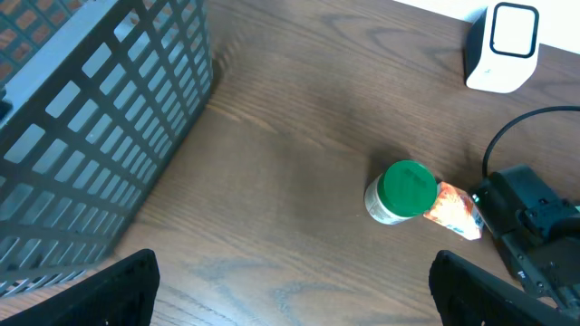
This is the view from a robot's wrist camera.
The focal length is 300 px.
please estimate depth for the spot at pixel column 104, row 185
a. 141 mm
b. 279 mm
b.
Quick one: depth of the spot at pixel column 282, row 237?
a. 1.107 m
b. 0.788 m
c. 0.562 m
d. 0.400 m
d.
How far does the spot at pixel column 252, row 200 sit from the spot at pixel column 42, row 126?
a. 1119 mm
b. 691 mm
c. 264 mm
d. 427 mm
c.
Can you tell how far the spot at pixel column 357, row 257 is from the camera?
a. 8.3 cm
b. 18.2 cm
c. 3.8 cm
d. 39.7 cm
d.
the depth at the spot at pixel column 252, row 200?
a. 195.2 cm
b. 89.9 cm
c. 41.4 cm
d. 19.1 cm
c.
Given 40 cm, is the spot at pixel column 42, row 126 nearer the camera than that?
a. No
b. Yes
b.
